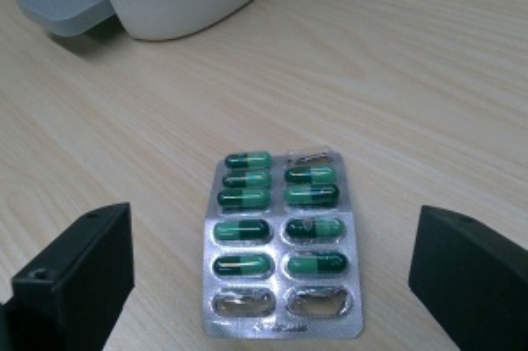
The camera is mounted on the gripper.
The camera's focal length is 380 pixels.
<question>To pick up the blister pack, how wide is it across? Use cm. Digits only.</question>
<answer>5.6</answer>
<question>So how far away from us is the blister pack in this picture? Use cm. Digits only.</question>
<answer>13.8</answer>
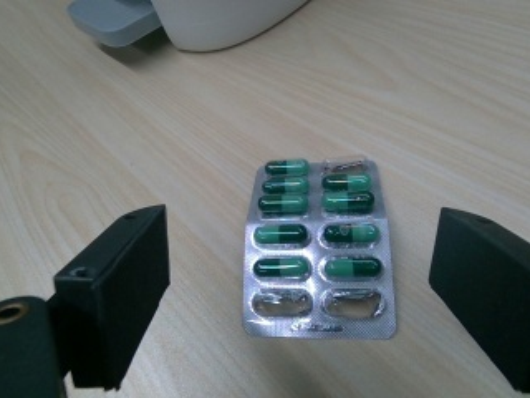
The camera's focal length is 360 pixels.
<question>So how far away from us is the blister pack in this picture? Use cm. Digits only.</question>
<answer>14.0</answer>
